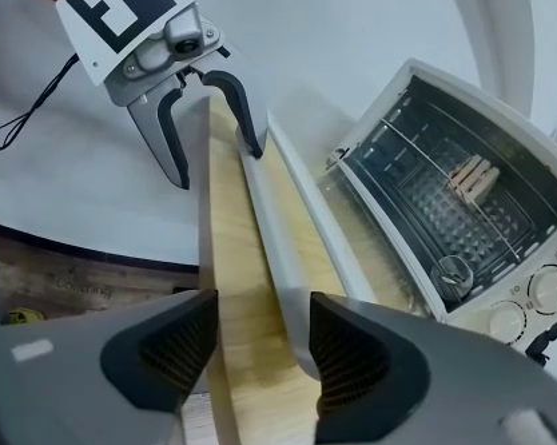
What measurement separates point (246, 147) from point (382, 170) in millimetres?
384

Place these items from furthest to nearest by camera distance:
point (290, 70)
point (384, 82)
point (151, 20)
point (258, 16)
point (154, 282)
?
point (154, 282) > point (384, 82) > point (290, 70) > point (258, 16) > point (151, 20)

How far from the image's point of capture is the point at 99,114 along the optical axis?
0.29 meters

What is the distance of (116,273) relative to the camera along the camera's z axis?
2.173 ft

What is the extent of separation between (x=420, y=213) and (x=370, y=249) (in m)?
0.30

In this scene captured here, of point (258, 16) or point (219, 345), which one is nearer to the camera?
point (219, 345)

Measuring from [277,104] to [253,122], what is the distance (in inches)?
11.57

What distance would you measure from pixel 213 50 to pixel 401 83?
1.116 feet

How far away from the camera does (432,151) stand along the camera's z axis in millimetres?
432

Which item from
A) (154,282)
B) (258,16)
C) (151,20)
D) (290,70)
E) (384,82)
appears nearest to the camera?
(151,20)

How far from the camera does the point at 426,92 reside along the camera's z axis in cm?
27.4

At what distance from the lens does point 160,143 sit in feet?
0.48

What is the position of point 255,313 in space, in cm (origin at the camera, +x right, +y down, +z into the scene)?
(-1.3, 5.6, 12.1)

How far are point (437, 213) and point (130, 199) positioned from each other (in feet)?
2.64

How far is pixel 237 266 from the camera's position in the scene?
0.14 metres

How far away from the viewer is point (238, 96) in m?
0.15

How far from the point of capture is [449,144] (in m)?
0.40

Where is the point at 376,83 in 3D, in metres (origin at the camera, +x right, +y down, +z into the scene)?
(0.256, -0.346, 0.419)

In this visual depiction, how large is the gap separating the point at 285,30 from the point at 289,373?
484 mm

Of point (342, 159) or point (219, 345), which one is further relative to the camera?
point (342, 159)

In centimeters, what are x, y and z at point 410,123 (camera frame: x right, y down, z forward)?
(28.3, -20.0, 35.5)

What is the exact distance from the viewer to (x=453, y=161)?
1.307 feet
